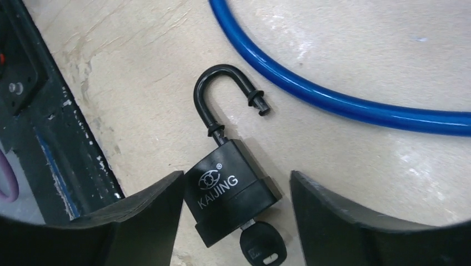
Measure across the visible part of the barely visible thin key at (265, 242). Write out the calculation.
Actual size ~ 2.7 cm
Edges: (240, 242), (284, 242)
Size in pixels = 284 - 240 = 44 px
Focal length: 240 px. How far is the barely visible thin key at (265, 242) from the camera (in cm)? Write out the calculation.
Distance from the camera = focal length * actual size / size in pixels = 240 * 2.7 / 44 = 14.7 cm
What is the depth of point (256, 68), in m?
0.15
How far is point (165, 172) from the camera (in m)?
0.20
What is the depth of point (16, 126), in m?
0.27
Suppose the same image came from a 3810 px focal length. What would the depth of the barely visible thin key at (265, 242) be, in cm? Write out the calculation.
Distance from the camera = focal length * actual size / size in pixels = 3810 * 2.7 / 44 = 233.8 cm
